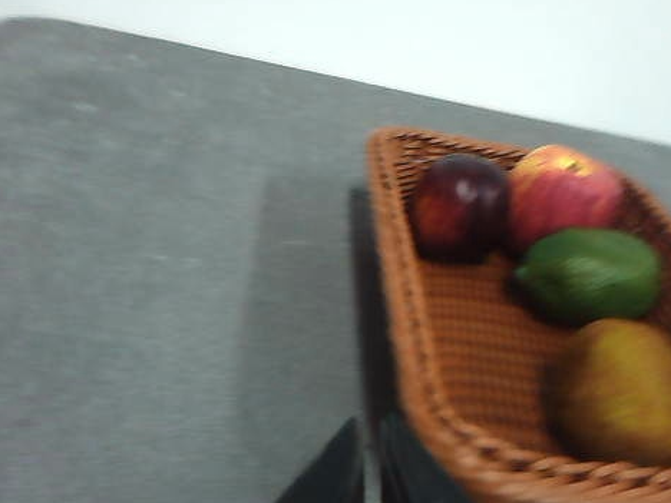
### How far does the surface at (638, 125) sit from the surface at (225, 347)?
Somewhere around 63.4 centimetres.

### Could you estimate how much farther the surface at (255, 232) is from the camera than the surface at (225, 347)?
It's 9.5 centimetres farther away.

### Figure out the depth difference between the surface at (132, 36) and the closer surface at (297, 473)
The gap is 43.1 centimetres.

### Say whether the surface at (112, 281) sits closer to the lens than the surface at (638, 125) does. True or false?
True.

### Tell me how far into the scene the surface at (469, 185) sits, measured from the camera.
38.0 centimetres.

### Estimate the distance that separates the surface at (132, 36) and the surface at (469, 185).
Roughly 45.6 centimetres.

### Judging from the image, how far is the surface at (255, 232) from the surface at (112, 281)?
Around 9.7 centimetres.

